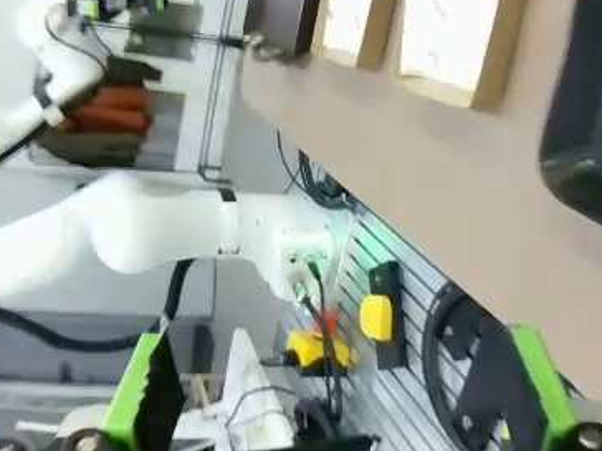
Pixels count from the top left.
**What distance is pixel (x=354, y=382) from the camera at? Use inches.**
Pixel (x=354, y=382) sits about 36.4 inches away.

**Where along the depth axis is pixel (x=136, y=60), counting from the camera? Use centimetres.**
Looks like 382.6 centimetres.

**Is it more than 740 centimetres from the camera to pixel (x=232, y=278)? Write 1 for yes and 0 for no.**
0

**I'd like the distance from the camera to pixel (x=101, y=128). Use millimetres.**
Roughly 3842 millimetres.

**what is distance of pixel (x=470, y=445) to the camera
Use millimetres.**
About 646 millimetres.

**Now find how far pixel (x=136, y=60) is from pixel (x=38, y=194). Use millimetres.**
I get 1224 millimetres.

